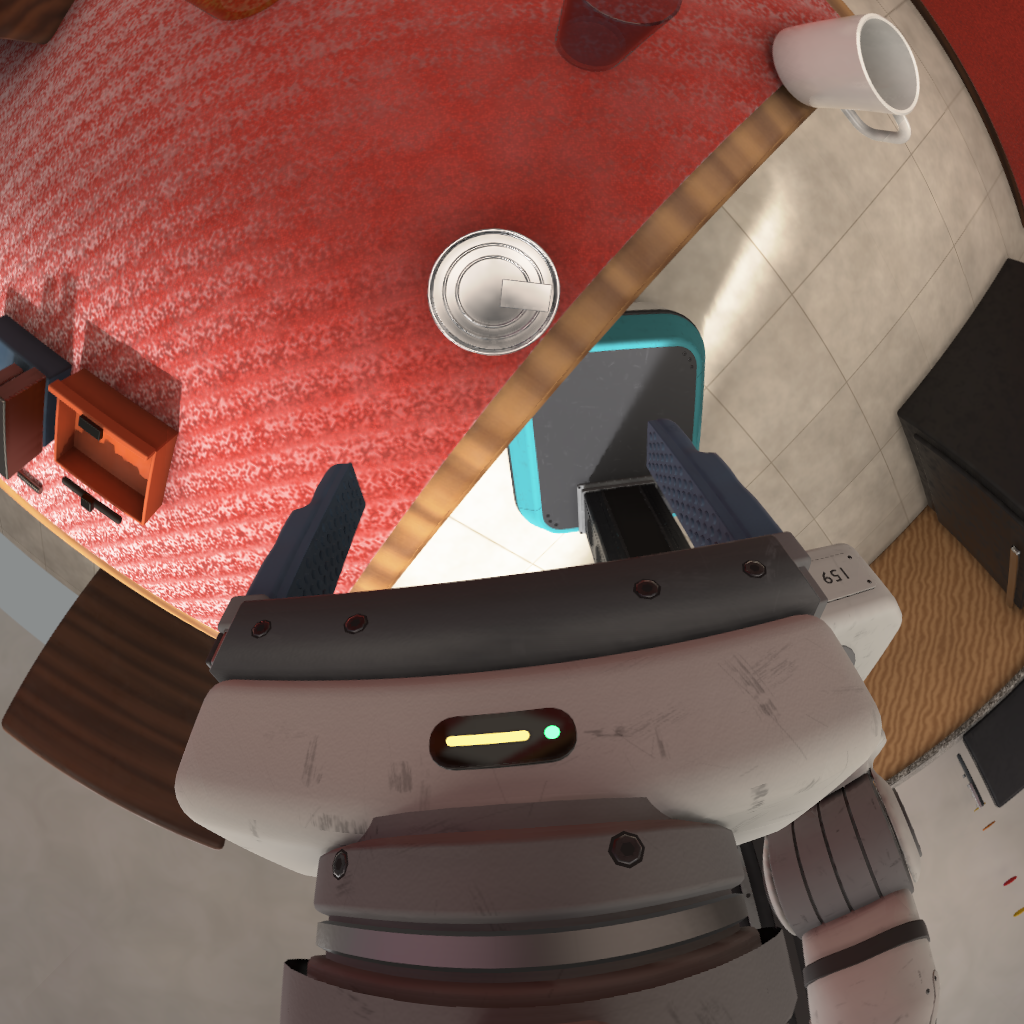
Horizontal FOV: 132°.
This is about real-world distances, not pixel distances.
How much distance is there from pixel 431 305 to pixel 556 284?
0.198ft

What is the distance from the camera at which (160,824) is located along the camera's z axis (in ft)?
1.422

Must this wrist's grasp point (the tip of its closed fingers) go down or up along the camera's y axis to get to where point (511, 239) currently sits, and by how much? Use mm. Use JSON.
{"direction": "up", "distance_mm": 109}

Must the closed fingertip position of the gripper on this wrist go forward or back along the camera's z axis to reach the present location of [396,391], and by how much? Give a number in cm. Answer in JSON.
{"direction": "forward", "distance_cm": 16.5}

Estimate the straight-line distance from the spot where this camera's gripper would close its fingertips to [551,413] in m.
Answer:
0.711

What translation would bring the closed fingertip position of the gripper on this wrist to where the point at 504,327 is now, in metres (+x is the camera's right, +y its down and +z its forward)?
(0.000, -0.073, 0.043)

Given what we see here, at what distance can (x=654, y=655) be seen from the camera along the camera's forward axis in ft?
0.196

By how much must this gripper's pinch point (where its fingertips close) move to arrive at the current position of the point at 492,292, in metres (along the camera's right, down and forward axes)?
(-0.005, -0.087, 0.033)

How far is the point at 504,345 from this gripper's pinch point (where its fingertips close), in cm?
8.1

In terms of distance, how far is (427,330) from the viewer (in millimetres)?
302

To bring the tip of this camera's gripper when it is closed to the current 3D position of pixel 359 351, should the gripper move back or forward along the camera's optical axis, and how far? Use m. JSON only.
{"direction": "forward", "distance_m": 0.144}

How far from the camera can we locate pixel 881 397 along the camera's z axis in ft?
3.658

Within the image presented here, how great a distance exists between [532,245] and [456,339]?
60 mm

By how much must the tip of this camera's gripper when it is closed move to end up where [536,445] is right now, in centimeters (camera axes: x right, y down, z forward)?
(5.3, -11.6, 72.3)

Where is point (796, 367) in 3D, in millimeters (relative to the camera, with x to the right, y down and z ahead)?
(834, -423, 1066)

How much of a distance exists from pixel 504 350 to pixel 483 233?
0.196ft

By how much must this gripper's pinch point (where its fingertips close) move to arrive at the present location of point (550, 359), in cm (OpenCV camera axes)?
(3.4, -9.9, 16.3)

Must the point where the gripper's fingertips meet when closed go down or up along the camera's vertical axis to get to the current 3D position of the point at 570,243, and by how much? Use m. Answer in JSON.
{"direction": "up", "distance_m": 0.170}

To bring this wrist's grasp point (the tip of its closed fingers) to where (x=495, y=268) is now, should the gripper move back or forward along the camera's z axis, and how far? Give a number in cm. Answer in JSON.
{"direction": "forward", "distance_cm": 2.6}

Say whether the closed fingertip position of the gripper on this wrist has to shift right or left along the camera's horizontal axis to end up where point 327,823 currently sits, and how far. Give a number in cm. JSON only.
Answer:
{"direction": "left", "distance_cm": 2.0}
